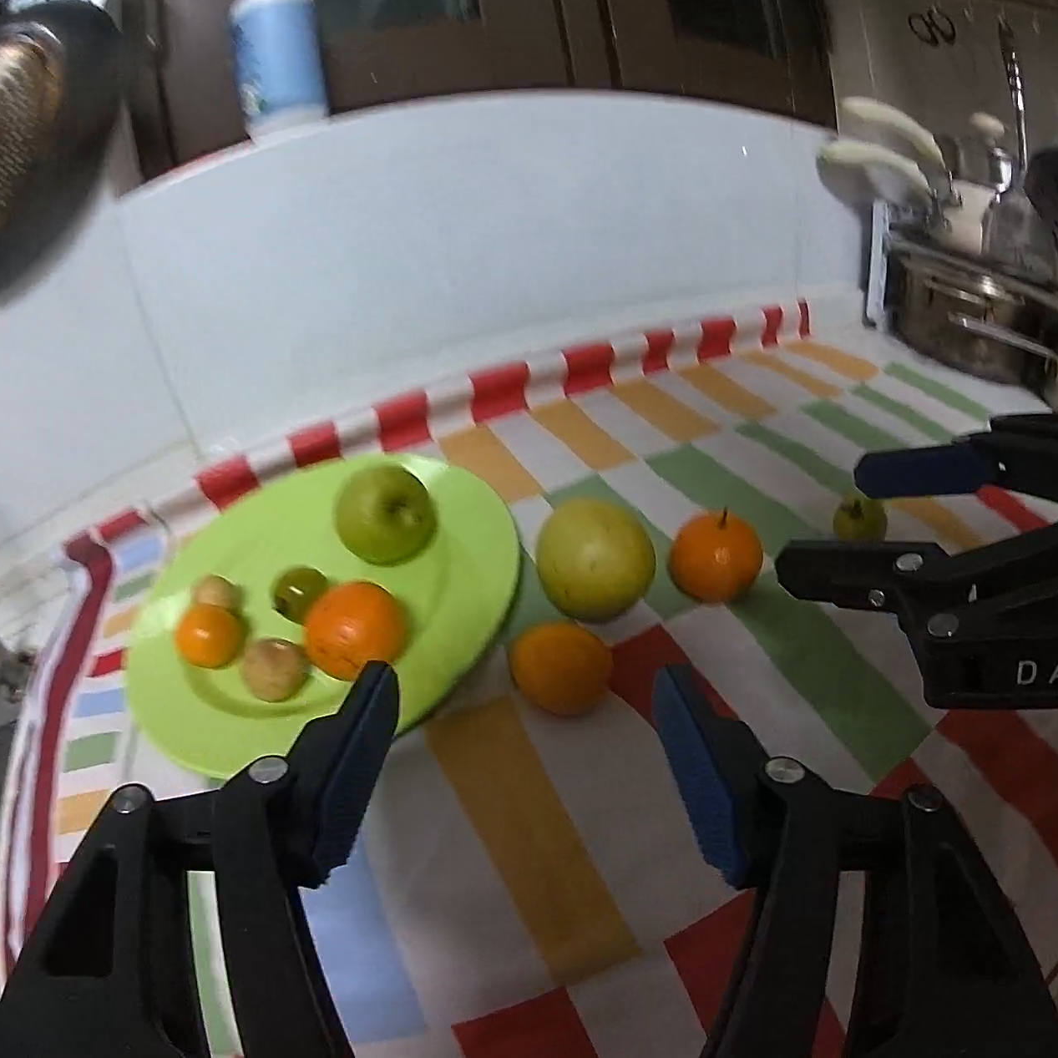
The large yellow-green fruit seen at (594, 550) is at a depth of 195 mm.
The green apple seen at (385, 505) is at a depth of 236 mm.
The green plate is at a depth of 181 mm.
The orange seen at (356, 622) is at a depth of 185 mm.
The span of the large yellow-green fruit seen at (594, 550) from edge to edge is 47 mm.
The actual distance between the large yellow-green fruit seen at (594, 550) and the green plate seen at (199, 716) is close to 184 mm.
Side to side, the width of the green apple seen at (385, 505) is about 50 mm.
